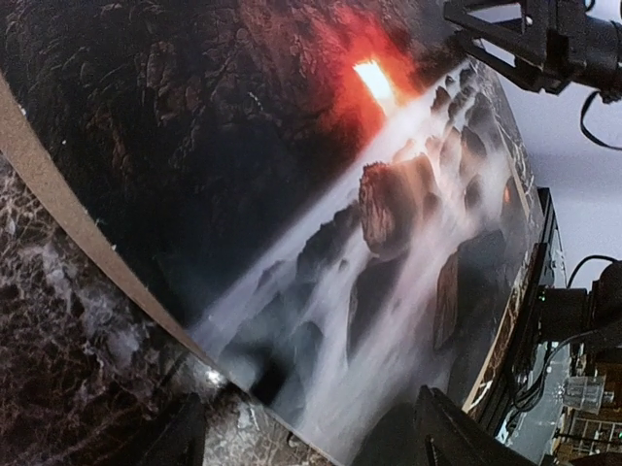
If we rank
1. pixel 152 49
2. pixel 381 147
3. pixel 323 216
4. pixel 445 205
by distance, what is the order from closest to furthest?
pixel 152 49 → pixel 323 216 → pixel 381 147 → pixel 445 205

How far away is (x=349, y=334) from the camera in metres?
0.141

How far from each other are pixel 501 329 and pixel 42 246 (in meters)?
0.315

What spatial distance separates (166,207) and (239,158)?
0.032m

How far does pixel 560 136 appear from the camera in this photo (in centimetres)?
34.8

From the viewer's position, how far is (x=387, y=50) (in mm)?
174

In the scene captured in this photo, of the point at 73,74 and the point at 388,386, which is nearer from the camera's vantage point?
the point at 73,74

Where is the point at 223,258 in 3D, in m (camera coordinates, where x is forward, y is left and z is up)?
(0.109, 0.026, -0.008)

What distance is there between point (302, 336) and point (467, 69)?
0.876ft

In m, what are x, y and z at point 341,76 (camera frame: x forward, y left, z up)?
(0.148, -0.019, 0.076)

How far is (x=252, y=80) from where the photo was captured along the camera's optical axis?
11.9cm

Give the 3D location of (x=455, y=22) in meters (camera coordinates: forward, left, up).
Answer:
(0.191, -0.111, 0.154)

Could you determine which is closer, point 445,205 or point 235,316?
point 235,316

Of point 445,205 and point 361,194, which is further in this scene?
point 445,205

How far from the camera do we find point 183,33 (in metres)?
0.102

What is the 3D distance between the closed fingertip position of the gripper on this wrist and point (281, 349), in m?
0.032

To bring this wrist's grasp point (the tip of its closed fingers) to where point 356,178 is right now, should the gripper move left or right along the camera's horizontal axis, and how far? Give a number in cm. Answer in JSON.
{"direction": "right", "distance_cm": 2.2}

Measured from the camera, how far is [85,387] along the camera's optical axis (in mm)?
80

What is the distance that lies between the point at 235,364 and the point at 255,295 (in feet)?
0.084

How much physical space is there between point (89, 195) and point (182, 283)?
4.0cm

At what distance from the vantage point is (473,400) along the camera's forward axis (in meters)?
0.221

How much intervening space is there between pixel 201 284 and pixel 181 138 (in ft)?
0.160

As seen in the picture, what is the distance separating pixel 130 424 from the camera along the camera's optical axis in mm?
86

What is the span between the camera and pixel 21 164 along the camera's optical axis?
72 millimetres

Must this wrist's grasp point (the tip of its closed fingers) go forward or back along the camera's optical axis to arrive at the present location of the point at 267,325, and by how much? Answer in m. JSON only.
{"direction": "forward", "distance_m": 0.025}

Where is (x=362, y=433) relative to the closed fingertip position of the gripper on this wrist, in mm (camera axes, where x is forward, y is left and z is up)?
(51, -27, -45)

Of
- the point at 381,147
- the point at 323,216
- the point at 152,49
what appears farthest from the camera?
the point at 381,147
